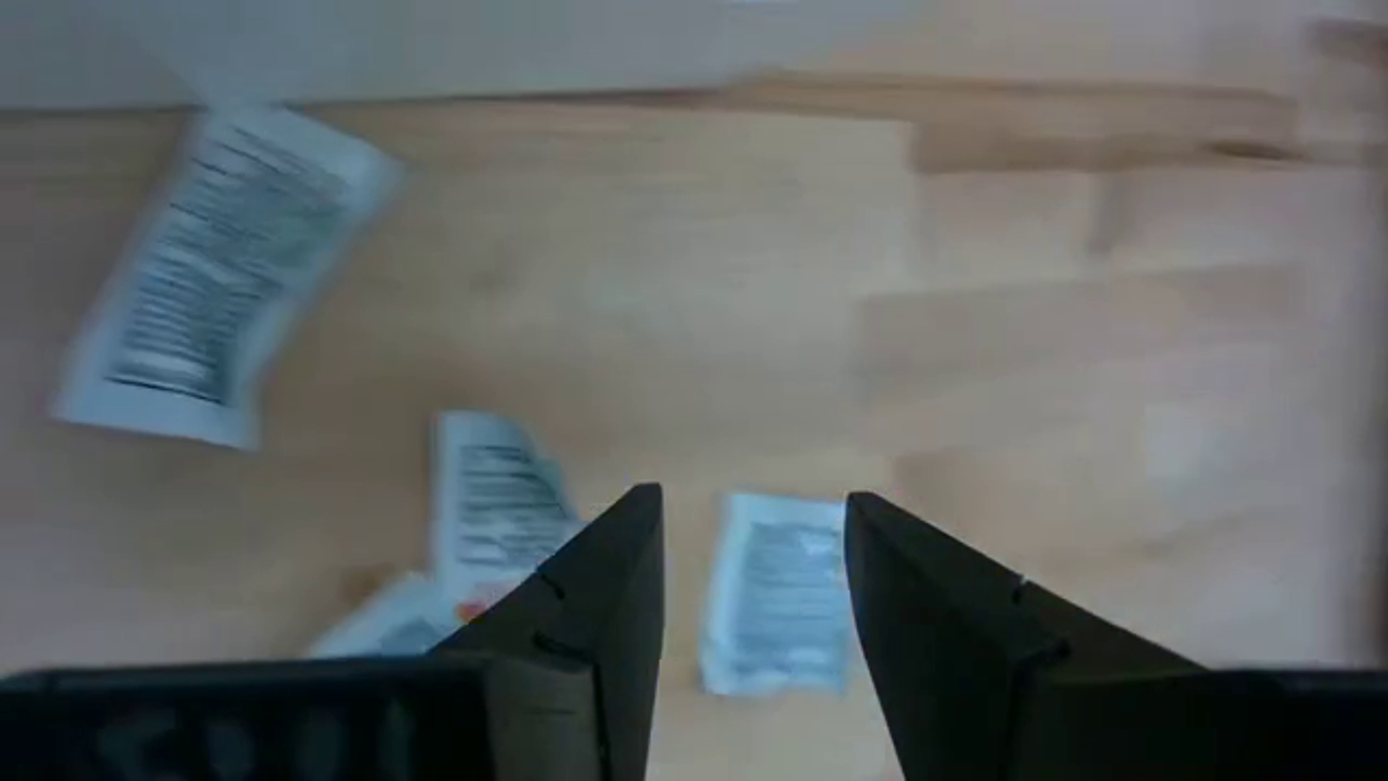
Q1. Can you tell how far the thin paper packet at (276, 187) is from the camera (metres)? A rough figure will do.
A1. 0.12

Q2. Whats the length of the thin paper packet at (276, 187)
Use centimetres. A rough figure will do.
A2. 6

